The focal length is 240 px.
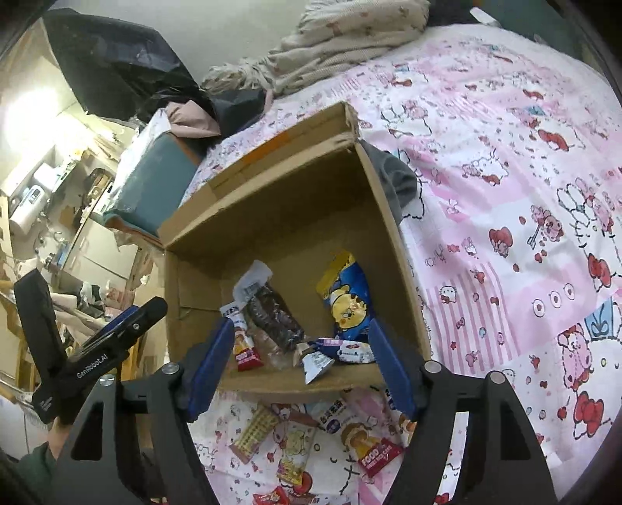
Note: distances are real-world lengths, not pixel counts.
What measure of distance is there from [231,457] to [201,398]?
29.0 cm

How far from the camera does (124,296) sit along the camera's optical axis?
1.91 metres

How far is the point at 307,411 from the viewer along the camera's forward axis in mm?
235

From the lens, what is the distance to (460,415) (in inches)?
5.75

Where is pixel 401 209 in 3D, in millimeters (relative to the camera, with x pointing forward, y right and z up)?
(283, 128, 63)

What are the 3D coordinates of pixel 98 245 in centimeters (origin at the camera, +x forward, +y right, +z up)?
(191.9, -221.8, 14.2)

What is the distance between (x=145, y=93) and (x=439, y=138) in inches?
47.58

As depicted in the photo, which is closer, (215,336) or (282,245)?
(215,336)

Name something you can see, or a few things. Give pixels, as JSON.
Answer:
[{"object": "pink bedspread", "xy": [524, 194]}]

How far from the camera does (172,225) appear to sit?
32.4 centimetres

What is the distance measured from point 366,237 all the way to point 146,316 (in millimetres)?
234

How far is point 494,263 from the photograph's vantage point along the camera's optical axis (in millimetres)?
184

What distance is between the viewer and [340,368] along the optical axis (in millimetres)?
199

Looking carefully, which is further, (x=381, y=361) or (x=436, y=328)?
(x=436, y=328)

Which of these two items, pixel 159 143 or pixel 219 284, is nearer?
pixel 219 284

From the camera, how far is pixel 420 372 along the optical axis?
72 millimetres

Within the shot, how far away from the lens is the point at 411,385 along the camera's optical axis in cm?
6.7

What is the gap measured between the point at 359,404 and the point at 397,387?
174 mm
